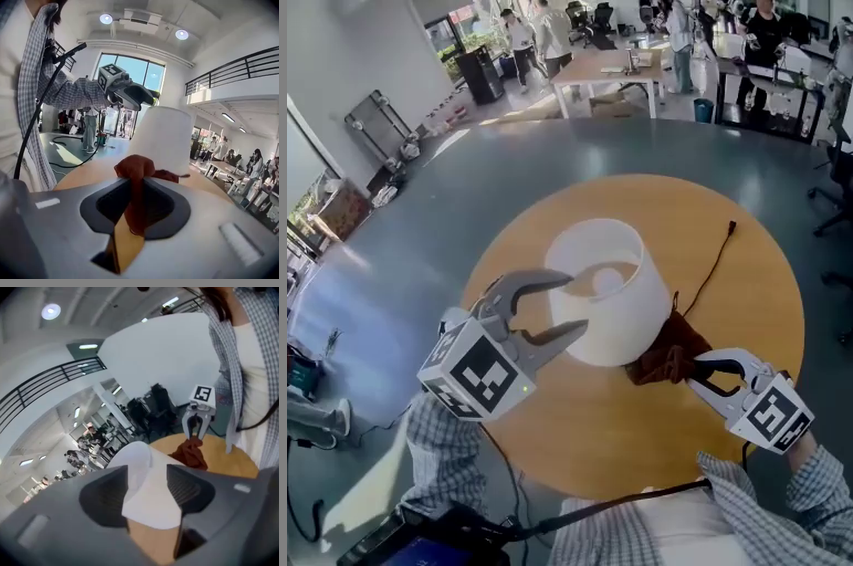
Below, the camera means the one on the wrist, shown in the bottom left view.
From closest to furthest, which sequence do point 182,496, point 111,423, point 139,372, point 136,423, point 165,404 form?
point 182,496 < point 165,404 < point 136,423 < point 139,372 < point 111,423

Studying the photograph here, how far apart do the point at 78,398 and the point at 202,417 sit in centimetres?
357.3

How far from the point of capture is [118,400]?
12.681 feet

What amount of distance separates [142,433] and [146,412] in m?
0.488

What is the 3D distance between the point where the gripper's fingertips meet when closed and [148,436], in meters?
1.924

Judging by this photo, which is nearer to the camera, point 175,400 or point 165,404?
point 165,404

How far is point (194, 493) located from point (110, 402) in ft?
7.768

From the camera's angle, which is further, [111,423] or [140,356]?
[111,423]

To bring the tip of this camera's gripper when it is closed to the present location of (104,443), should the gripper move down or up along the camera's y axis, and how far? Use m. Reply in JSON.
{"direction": "down", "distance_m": 0.490}

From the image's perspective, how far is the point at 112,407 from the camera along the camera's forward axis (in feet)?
8.217

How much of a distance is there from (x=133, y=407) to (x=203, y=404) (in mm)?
1443

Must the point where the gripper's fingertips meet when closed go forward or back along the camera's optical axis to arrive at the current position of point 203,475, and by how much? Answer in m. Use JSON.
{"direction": "back", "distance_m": 0.061}

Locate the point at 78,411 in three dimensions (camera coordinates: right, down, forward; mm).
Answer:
(-2616, -629, 3050)

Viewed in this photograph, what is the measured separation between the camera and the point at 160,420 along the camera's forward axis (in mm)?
1608

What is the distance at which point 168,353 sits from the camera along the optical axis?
1507 millimetres

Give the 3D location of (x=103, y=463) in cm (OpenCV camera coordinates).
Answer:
(-122.4, 125.0, 251.9)

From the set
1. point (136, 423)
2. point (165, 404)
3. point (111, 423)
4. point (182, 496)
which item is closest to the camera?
point (182, 496)

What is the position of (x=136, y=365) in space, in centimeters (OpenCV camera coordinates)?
(-12.4, -178.1, 208.0)

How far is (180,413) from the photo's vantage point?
2154 mm

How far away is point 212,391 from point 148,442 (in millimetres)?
1823

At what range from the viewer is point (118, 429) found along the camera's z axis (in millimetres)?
2779

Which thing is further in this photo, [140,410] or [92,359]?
[92,359]

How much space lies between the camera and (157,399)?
163.1 cm

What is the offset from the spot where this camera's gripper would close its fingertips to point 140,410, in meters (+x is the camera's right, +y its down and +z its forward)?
(0.001, -0.397, 1.623)

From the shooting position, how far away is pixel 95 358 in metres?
2.487

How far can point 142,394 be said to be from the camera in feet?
8.617

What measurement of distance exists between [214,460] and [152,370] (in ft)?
7.869
